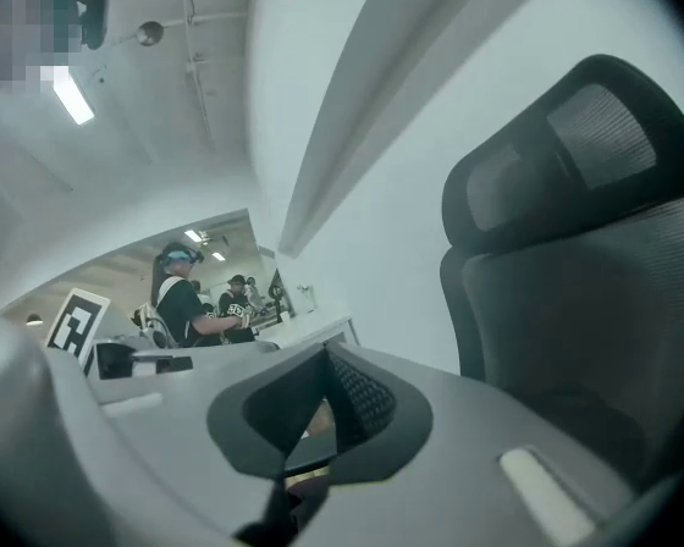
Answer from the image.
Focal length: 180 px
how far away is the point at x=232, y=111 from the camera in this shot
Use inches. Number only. 55.2
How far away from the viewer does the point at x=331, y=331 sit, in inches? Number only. 43.7
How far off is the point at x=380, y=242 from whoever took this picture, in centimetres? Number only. 67.8
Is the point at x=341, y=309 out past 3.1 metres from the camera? No.
